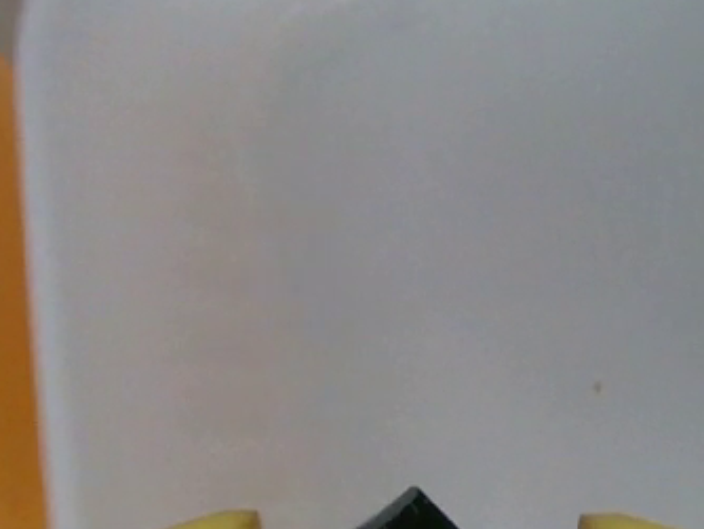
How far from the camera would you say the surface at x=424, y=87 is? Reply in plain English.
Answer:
Looks like 7.7 in.
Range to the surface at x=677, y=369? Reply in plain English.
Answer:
I'd estimate 6.4 in.
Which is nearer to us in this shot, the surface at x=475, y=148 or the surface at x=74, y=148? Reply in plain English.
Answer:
I'd say the surface at x=74, y=148.
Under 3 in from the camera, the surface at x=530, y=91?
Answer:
Nope.
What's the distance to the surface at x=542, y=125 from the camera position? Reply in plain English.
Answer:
About 7.2 in from the camera.
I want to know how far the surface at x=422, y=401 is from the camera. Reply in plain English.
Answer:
Close to 7.1 in.
